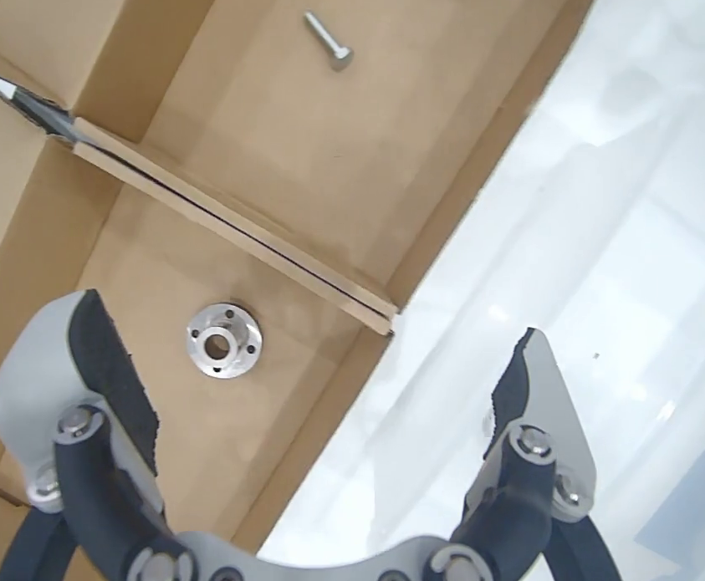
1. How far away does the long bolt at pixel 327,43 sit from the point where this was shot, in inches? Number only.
10.4
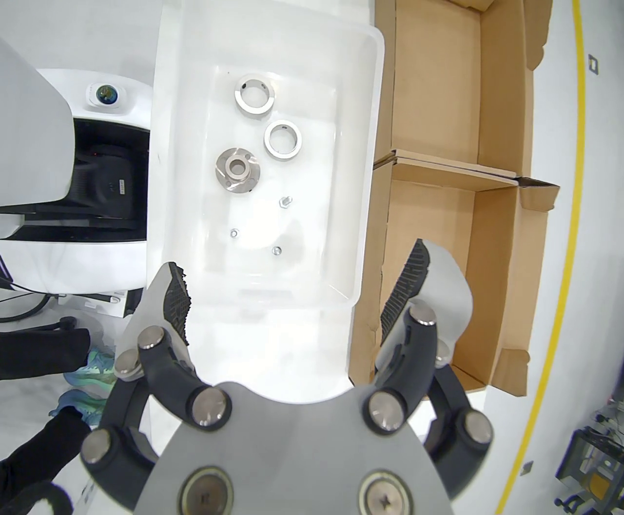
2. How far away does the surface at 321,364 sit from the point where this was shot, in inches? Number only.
13.9
